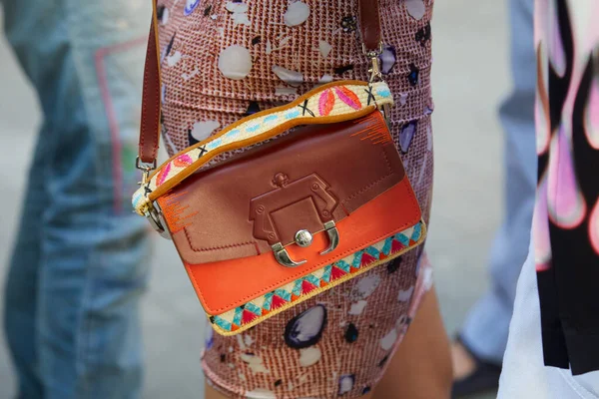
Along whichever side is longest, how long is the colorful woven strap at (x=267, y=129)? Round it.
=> 24 centimetres
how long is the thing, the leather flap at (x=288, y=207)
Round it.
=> 21 centimetres
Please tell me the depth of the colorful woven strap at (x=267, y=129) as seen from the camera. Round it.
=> 102 centimetres
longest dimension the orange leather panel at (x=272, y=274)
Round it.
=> 21 centimetres
